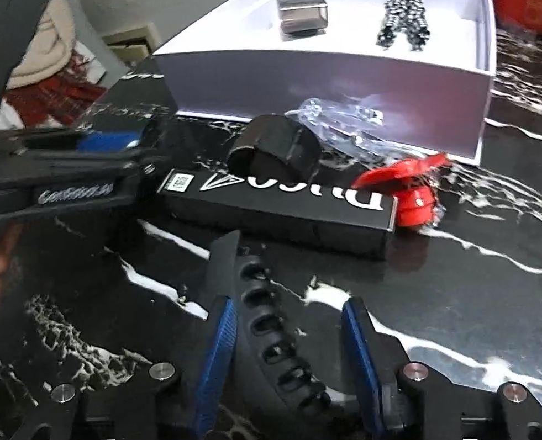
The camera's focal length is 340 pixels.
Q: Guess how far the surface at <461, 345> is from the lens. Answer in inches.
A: The depth is 4.5 inches.
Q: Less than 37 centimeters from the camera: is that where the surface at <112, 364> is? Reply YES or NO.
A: YES
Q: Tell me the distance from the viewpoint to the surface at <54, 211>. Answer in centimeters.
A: About 11.8 centimeters from the camera.
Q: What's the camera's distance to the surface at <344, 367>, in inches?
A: Around 4.9 inches.
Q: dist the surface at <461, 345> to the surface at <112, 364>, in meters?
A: ~0.161 meters
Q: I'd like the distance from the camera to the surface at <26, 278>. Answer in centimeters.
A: Somewhere near 20.1 centimeters.
